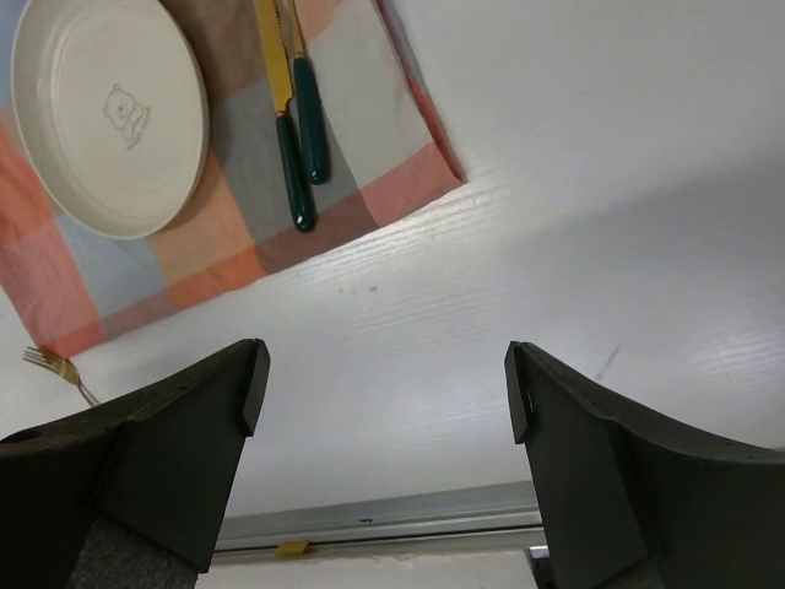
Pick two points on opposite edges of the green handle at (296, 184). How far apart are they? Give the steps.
Actual size ~ 8.3 cm
Edges: (281, 114), (307, 231)
Size in the image = sqrt((307 - 281)**2 + (231 - 114)**2) = 120 px
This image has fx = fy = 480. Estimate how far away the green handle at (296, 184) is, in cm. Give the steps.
Depth = focal length * actual size / size in the image = 480 * 8.3 / 120 = 33.2 cm
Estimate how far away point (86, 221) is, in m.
0.408
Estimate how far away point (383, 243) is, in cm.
33.9
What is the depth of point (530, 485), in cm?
34.2
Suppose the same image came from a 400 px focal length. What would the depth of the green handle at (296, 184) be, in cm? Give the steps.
Depth = focal length * actual size / size in the image = 400 * 8.3 / 120 = 27.7 cm
